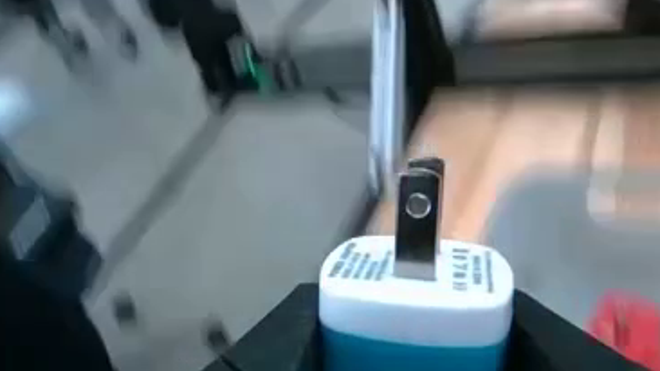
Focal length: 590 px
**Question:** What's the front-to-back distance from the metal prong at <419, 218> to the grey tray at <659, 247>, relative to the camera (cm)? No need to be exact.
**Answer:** approximately 21 cm

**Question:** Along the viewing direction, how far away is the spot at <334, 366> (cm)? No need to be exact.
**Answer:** approximately 9 cm

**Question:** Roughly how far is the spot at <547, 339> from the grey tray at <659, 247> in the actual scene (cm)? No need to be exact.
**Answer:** approximately 26 cm

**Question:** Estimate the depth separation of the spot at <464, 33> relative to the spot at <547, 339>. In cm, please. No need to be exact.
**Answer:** approximately 47 cm

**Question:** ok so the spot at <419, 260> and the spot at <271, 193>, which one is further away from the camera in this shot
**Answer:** the spot at <271, 193>

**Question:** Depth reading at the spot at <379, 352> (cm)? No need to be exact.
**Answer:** approximately 8 cm

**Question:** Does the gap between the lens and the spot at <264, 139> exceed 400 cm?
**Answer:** no

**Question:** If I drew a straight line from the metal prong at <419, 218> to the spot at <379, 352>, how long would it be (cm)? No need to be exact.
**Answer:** approximately 2 cm

